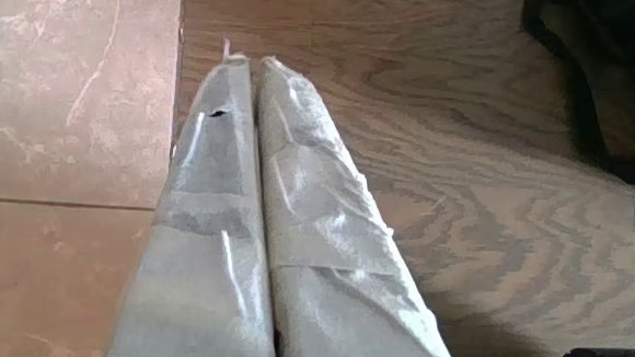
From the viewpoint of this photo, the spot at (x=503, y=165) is 71.7 cm away.
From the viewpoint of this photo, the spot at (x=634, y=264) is 72.4 cm away.
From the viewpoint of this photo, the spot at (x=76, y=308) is 63.3 cm away.
